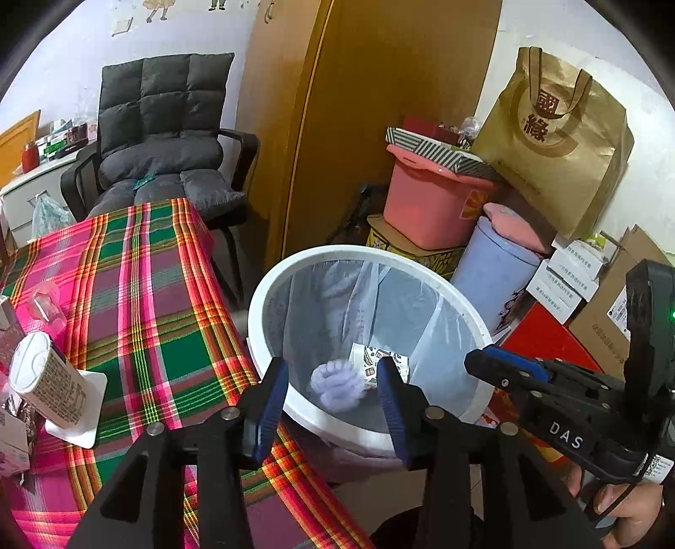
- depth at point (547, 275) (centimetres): 39.8
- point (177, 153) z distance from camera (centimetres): 57.2
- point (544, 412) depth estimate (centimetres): 8.1
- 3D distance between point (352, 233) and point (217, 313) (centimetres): 53.6
